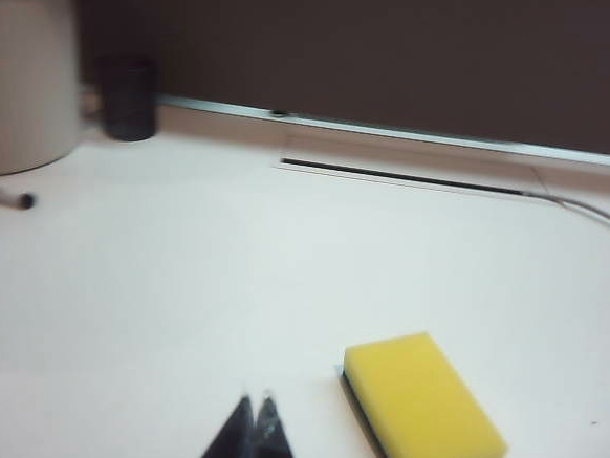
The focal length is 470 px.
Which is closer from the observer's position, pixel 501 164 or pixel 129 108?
pixel 129 108

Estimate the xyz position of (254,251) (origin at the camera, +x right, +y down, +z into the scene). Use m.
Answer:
(-0.053, 0.023, 0.498)

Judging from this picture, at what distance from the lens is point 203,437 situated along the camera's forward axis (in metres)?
0.327

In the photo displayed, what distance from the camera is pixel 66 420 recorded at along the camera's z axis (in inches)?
12.85

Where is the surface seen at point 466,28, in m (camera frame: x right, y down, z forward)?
(0.221, -0.273, 0.651)

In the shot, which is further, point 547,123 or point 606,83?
point 547,123

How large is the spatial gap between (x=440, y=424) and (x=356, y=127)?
0.536 m

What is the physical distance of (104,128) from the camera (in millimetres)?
673

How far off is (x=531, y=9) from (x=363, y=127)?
0.275 metres

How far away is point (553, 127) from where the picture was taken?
719mm

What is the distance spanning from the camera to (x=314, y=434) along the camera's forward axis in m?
0.336

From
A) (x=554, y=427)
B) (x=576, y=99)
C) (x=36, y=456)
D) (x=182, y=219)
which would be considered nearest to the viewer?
(x=36, y=456)

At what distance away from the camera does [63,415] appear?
33.0 cm

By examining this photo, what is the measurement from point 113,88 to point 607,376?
63.4 cm

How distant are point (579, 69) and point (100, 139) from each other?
2.208 ft

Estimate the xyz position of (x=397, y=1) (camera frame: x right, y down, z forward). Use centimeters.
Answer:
(12.5, -30.6, 64.3)

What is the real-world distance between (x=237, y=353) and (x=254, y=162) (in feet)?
1.084

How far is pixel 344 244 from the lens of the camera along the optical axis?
0.522 meters

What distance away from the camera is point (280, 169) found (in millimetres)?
648

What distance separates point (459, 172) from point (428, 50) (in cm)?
17.8

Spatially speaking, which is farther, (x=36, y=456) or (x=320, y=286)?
(x=320, y=286)

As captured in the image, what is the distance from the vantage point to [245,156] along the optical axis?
0.670m

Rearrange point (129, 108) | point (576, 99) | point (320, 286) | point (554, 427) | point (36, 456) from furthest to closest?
point (576, 99) > point (129, 108) > point (320, 286) > point (554, 427) > point (36, 456)
